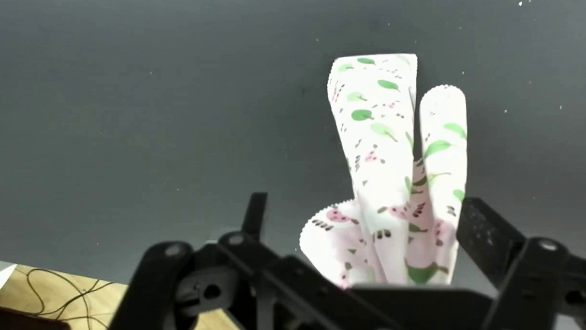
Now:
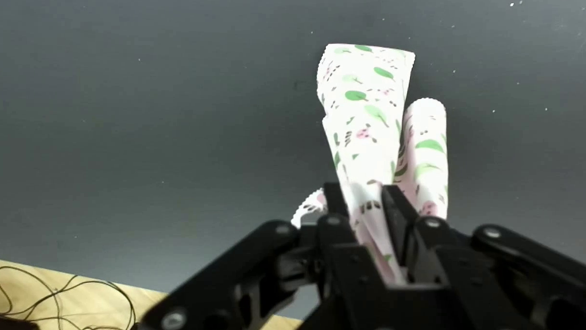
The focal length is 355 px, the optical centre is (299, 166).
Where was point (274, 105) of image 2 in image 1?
[284, 112]
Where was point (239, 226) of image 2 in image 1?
hidden
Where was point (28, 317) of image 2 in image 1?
[59, 316]
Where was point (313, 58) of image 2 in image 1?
[320, 65]
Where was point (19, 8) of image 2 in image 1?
[40, 29]
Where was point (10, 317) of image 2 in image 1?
[43, 317]
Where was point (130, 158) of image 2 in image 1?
[148, 166]
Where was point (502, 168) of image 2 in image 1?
[515, 167]
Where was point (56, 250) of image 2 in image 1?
[82, 256]
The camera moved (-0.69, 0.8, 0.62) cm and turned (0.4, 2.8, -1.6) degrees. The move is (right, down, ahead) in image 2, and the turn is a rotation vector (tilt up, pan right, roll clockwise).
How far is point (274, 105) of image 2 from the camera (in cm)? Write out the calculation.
In image 1: (284, 112)
Lens distortion: small
Without the rotation = (284, 112) rotated by (-0.4, -2.8, 1.6) degrees = (268, 114)
Shift in y = 114 - 105 = 9 px, too small to triangulate
Depth: about 37.1 cm
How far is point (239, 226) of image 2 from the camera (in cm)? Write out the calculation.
In image 1: hidden, so can't triangulate
Depth: about 44.9 cm
